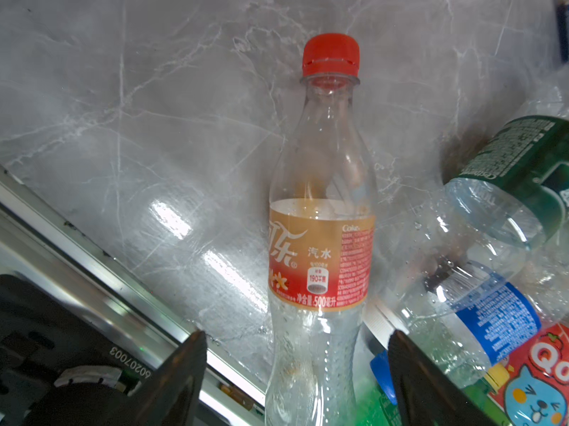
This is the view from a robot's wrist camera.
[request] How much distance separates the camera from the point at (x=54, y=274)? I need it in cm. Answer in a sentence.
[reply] Looking through the camera, the point at (x=54, y=274) is about 16.2 cm away.
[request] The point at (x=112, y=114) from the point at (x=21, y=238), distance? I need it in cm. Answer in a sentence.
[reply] The direct distance between the point at (x=112, y=114) and the point at (x=21, y=238) works out to 8.9 cm.
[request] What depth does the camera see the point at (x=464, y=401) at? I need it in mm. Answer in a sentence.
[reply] The point at (x=464, y=401) sits 62 mm from the camera.
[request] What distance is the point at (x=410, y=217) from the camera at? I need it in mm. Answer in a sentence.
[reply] The camera sees the point at (x=410, y=217) at a depth of 187 mm.
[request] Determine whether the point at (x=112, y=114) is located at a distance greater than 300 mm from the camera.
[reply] No
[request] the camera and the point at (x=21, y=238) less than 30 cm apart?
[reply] Yes
